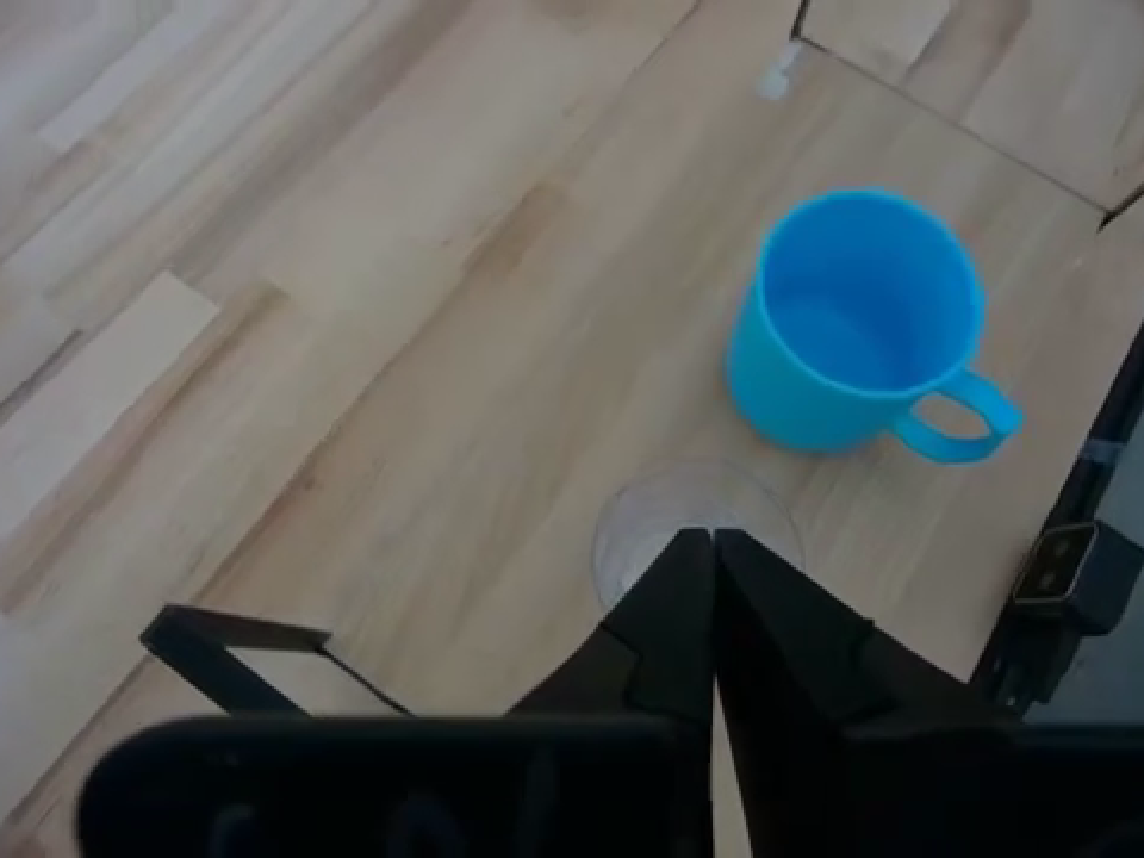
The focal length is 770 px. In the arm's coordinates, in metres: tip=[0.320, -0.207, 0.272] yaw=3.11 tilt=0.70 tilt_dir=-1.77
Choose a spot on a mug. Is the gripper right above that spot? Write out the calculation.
Mug: at (863, 322)
Where the gripper would land: (586, 670)
Gap right in the image ≈ 0.119 m
Gap up in the image ≈ 0.151 m
Image right, in the arm's axes = (cos(yaw), sin(yaw)) = (cos(3.11), sin(3.11)) = (-1.000, 0.032)
Image up, in the arm's axes = (-sin(yaw), cos(yaw)) = (-0.032, -1.000)
Move = gap right * image right + gap up * image up = 0.119 * (-1.000, 0.032) + 0.151 * (-0.032, -1.000) = (-0.124, -0.147) m
New position = tip + move = (0.320, -0.207) + (-0.124, -0.147) = (0.196, -0.354) m
Distance to move = sqrt((-0.124)^2 + (-0.147)^2) = 0.192 m
Lined up (within 0.02 m)? 0.192 >= 0.02, so no
